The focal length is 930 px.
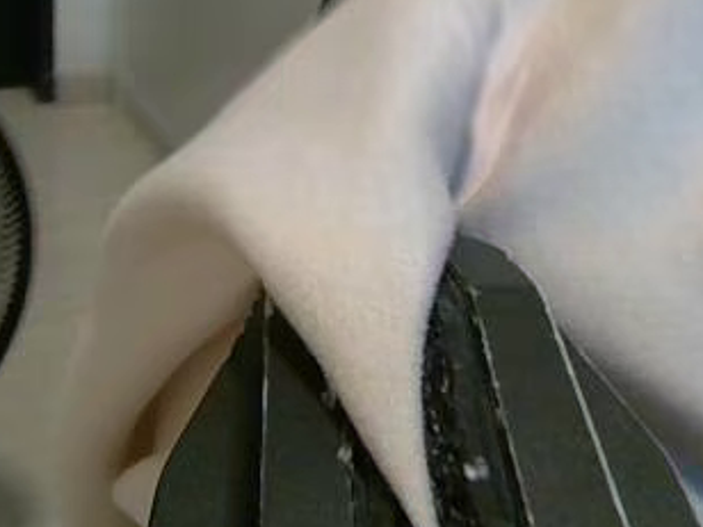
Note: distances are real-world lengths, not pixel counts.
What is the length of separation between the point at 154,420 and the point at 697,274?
2.52 inches

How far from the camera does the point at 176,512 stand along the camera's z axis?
0.207ft

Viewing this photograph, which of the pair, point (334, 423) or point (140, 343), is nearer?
point (334, 423)

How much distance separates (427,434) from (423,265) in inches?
0.50

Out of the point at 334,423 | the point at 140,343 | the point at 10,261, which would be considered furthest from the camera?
the point at 10,261

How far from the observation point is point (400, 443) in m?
0.065

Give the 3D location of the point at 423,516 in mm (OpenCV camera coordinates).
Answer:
(5, 17, 64)

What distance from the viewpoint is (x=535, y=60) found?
0.103m

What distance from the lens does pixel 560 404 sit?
6.8cm

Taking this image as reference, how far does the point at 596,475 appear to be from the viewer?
2.59 inches

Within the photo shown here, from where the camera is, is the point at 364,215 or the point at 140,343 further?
the point at 140,343

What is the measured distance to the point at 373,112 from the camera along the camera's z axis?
8.4 centimetres

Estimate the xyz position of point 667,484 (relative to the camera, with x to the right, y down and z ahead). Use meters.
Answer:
(0.021, 0.015, 0.066)

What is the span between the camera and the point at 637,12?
10.0 cm

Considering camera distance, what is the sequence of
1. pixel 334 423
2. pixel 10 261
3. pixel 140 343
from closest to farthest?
1. pixel 334 423
2. pixel 140 343
3. pixel 10 261

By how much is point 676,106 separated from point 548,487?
0.154 ft

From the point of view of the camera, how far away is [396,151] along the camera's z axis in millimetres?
81

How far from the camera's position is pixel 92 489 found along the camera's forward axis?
0.388ft

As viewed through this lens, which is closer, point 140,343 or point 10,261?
point 140,343

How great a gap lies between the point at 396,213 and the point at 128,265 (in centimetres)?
3.5

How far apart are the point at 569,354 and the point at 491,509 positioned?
0.014 m

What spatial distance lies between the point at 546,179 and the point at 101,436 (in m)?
0.062

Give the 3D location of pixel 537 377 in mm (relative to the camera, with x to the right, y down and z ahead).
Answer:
(13, 8, 70)
